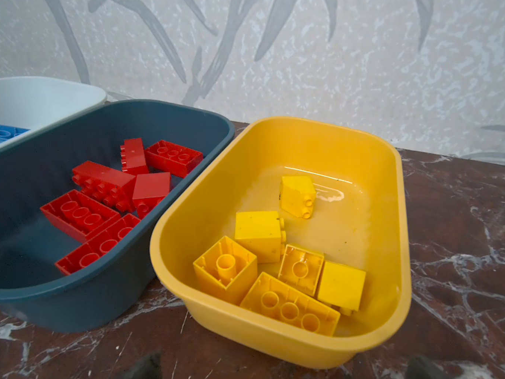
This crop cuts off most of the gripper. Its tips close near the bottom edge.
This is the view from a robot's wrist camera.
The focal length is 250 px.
Seen from the wrist camera, the yellow brick seen at (225, 268) is offset from the fingertips by 41 mm to the left.
Seen from the wrist camera, the small yellow lego seen at (297, 192) is offset from the fingertips by 15 mm to the right.
Seen from the wrist camera, the yellow tub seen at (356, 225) is offset from the fingertips by 81 mm to the right.
To be level with the yellow tub, the gripper must still advance 181 mm.
Only counting the approach direction, the yellow brick seen at (225, 268) is forward of the fingertip plane by 88 mm.
Depth-wise, along the approach, the small yellow lego seen at (297, 192) lies in front of the fingers by 178 mm.
